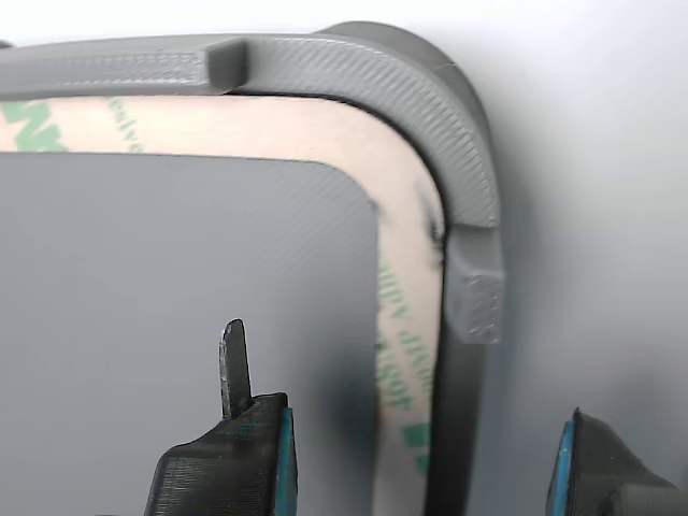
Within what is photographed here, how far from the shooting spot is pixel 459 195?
0.124 meters

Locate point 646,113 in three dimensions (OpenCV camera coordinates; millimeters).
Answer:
(71, -40, 164)

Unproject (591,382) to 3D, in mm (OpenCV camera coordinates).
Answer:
(66, 30, 197)

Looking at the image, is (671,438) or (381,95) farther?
(671,438)

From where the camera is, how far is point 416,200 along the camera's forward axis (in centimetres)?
12.5

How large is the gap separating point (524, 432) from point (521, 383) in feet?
0.057

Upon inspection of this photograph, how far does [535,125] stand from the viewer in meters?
0.170

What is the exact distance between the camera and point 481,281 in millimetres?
108

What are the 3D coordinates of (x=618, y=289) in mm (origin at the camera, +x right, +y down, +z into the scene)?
(69, 4, 185)

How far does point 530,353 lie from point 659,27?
0.311 feet

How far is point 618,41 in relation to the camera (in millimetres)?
158

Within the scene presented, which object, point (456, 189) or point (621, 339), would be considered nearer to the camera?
point (456, 189)

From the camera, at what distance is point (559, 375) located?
198 mm

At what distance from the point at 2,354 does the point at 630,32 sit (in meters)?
0.169

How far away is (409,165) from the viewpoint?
0.400 feet

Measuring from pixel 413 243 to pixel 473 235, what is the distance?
12 mm

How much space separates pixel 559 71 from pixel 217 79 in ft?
0.303

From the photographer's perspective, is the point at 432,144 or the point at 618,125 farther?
the point at 618,125

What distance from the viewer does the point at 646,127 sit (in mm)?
166

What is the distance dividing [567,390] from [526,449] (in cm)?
2.4

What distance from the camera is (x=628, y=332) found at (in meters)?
0.189
